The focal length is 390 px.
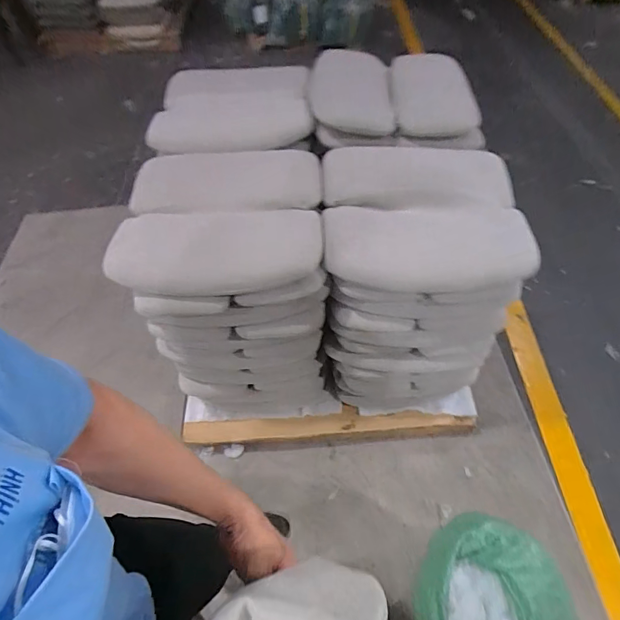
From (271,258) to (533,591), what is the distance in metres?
0.731

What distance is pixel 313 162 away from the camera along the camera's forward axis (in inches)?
40.12

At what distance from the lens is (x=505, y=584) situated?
64.2cm

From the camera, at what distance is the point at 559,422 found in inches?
55.56

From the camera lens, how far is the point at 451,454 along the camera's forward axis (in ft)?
4.586

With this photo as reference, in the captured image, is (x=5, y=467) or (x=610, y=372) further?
(x=610, y=372)

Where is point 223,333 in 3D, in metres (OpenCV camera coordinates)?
(-0.202, 0.055, 0.910)

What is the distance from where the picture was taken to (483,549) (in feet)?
2.219

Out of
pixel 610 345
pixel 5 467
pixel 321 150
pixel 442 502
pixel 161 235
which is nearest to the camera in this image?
pixel 5 467

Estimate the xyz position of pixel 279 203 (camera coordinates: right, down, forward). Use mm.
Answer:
(-71, -249, 919)

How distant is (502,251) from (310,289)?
393mm

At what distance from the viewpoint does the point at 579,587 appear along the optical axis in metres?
1.121

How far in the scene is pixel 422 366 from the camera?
105.2cm

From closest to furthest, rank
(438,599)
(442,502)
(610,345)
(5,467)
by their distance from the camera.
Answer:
(5,467)
(438,599)
(442,502)
(610,345)

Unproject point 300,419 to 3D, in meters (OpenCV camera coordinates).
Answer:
(-0.032, 0.366, 1.305)

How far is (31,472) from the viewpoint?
0.773ft

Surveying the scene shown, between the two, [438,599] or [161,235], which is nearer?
[438,599]

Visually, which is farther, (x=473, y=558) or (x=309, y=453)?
(x=309, y=453)

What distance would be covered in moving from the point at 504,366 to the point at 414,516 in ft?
2.183

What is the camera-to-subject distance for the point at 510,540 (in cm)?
68.1

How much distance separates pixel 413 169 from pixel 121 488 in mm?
970

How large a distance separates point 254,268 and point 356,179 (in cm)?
44.7

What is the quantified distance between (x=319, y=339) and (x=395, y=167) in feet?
1.667
